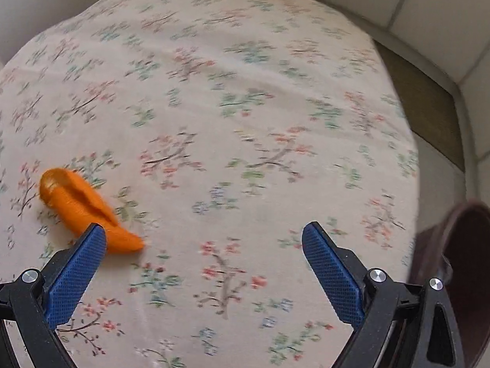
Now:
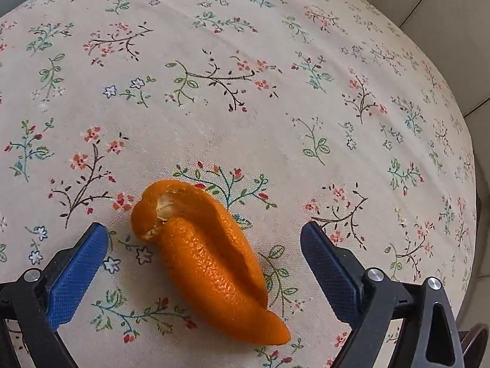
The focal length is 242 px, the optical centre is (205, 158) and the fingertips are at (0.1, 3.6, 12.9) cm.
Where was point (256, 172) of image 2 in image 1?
[104, 150]
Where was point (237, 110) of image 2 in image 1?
[90, 121]
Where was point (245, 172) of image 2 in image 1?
[98, 153]
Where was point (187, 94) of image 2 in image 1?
[63, 125]
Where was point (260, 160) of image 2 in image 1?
[105, 143]
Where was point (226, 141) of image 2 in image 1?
[85, 141]
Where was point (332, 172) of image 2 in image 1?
[159, 128]
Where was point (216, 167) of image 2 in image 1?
[82, 157]
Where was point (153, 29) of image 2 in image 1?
[42, 94]
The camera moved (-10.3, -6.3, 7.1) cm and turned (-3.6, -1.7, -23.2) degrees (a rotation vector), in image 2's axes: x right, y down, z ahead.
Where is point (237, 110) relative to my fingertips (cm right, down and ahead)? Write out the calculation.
In image 1: (90, 121)
Lens distortion: too large to triangulate
Estimated depth ≈ 15.0 cm
Right of the camera = (x - centre x) × depth / focal length = (237 - 205) × 15.0 / 242 = 2.0 cm
Down from the camera = (y - centre y) × depth / focal length = (110 - 158) × 15.0 / 242 = -3.0 cm
Offset = (right, down, depth) - fingertips = (2.0, -3.0, 15.0) - (0.1, 3.6, 12.9) = (1.9, -6.6, 2.1) cm
Would the fingertips close on that exact spot? no
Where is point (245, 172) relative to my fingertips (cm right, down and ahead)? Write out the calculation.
In image 1: (98, 153)
Lens distortion: too large to triangulate
Estimated depth ≈ 13.6 cm
Right of the camera = (x - centre x) × depth / focal length = (245 - 205) × 13.6 / 242 = 2.2 cm
Down from the camera = (y - centre y) × depth / focal length = (172 - 158) × 13.6 / 242 = 0.8 cm
Offset = (right, down, depth) - fingertips = (2.2, 0.8, 13.6) - (0.1, 3.6, 12.9) = (2.1, -2.8, 0.7) cm
Would the fingertips close on that exact spot? no
